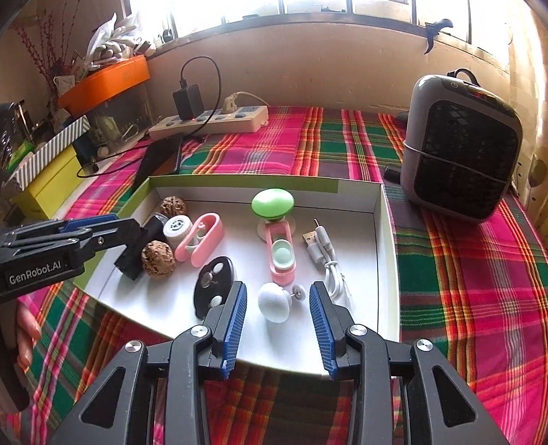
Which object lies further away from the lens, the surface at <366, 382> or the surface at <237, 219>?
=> the surface at <237, 219>
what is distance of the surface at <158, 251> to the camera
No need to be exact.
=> approximately 6 inches
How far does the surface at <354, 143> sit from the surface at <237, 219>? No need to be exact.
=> approximately 8 inches
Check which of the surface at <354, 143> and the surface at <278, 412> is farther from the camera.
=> the surface at <354, 143>
